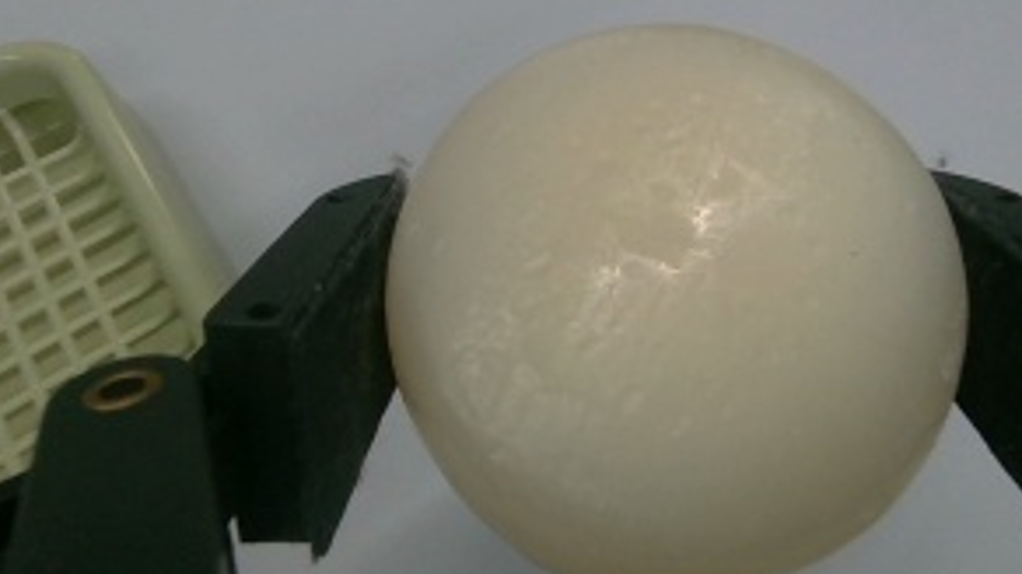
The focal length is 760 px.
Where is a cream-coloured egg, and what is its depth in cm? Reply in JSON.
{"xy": [680, 299], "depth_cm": 7.2}
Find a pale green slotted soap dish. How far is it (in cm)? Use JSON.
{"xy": [33, 267], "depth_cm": 17.8}
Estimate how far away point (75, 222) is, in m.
0.186
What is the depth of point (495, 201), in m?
0.079
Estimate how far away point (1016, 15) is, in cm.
24.9
